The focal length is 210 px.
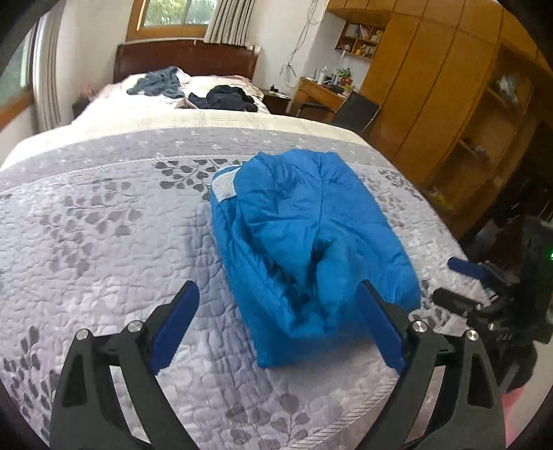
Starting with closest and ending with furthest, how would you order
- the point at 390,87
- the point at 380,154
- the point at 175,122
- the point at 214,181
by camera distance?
the point at 214,181 < the point at 175,122 < the point at 380,154 < the point at 390,87

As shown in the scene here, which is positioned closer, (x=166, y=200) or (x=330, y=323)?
(x=330, y=323)

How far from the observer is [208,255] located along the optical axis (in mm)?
234

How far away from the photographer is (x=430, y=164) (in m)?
1.187

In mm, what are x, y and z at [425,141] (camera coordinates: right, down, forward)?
(1068, -627, 1170)

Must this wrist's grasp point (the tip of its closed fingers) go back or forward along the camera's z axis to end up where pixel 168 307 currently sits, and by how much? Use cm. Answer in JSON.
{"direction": "back", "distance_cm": 4.9}

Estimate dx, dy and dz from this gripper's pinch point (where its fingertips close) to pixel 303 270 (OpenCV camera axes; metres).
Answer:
(0.017, -0.006, 0.010)

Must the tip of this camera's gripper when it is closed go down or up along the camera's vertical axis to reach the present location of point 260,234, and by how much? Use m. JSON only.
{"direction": "up", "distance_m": 0.030}

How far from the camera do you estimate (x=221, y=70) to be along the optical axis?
1931 mm

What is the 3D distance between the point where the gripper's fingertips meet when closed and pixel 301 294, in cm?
2.2

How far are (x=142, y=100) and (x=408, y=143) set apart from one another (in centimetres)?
218.1

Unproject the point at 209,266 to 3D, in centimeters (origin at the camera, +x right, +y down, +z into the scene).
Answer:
(-7.7, 4.3, 22.6)

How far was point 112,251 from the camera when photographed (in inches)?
7.24

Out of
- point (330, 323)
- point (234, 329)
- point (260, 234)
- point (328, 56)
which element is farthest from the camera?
point (328, 56)

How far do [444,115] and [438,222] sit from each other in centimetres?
112.5

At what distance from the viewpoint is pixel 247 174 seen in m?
0.187

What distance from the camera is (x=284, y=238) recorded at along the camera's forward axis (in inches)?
5.98

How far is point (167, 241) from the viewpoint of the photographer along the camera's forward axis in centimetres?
22.0

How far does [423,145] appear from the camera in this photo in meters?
1.201

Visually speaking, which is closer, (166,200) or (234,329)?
(234,329)

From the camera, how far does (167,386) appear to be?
127 millimetres

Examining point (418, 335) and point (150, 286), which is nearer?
point (418, 335)

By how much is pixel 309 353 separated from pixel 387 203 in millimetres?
385

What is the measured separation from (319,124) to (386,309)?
76.5cm

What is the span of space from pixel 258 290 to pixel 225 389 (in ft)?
0.328

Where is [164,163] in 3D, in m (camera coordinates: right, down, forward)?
(-0.202, -0.114, 0.325)

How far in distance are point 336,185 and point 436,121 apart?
1.488m
